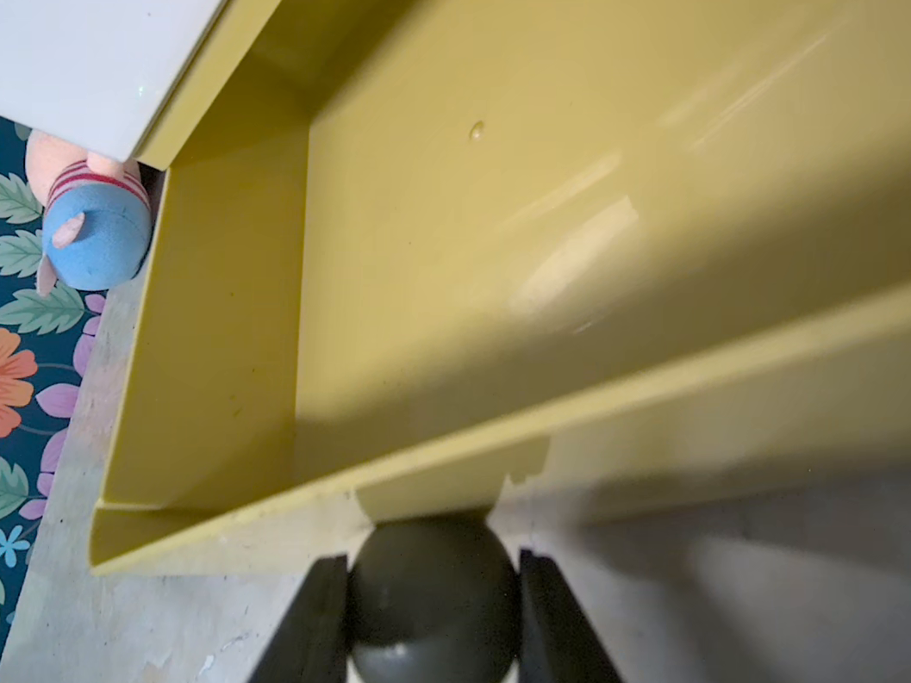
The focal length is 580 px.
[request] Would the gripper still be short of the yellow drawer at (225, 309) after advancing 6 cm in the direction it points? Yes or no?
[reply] Yes
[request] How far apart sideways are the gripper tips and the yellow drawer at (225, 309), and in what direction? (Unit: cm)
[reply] Left by 6.4 cm
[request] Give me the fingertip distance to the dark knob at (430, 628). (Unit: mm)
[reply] 15 mm
